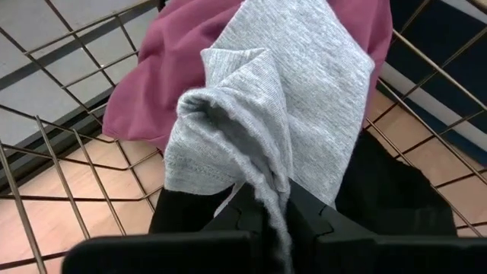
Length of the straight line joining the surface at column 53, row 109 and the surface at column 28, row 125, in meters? 0.023 meters
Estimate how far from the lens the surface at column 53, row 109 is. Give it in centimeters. 21.4 centimeters
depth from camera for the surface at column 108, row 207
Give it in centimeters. 18.6 centimeters
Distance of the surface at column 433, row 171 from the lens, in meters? 0.200 meters
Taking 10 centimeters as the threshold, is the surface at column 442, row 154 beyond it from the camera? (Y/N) Y
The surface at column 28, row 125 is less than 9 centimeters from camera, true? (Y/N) N
